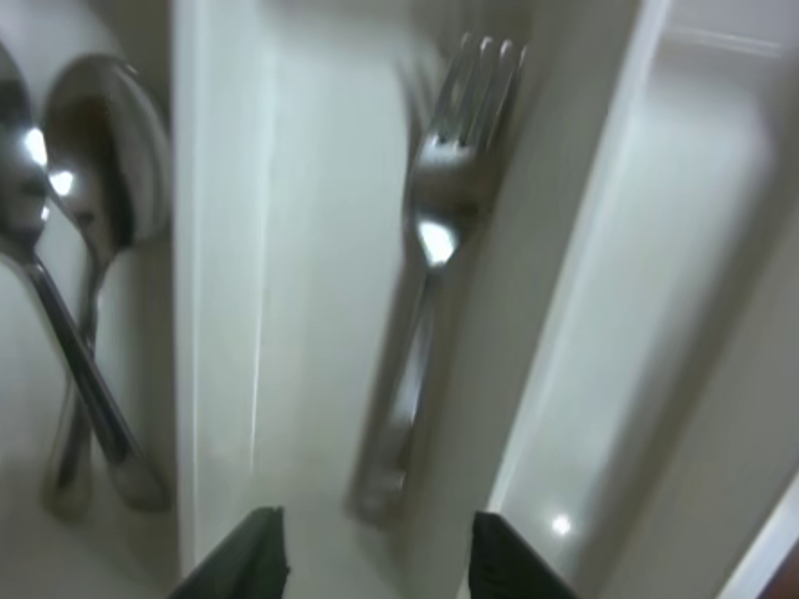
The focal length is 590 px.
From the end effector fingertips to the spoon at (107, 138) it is 142 millimeters.
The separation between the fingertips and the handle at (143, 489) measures 185 millimeters.
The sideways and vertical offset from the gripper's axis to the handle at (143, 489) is 98 millimeters left and 96 millimeters down.
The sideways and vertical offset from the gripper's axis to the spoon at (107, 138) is 79 millimeters left and 49 millimeters up.
